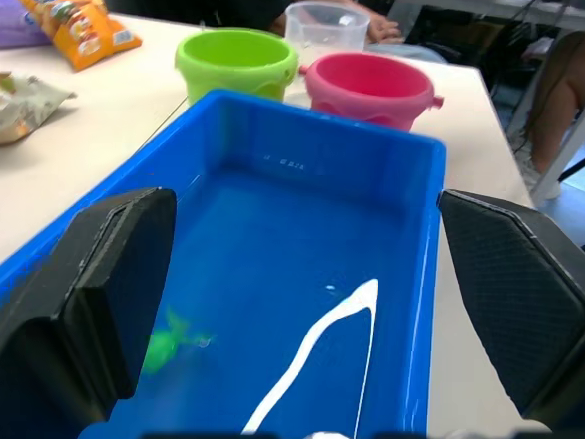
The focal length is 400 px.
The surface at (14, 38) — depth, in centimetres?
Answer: Roughly 54.6 centimetres from the viewpoint.
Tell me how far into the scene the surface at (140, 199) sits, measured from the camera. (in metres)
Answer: That's 0.075 metres.
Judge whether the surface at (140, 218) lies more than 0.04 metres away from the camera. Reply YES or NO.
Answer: YES.
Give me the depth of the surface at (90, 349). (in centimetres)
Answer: About 5.8 centimetres.
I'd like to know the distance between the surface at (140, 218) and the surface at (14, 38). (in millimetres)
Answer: About 655 millimetres apart.
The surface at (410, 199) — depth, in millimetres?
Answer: Roughly 301 millimetres from the viewpoint.
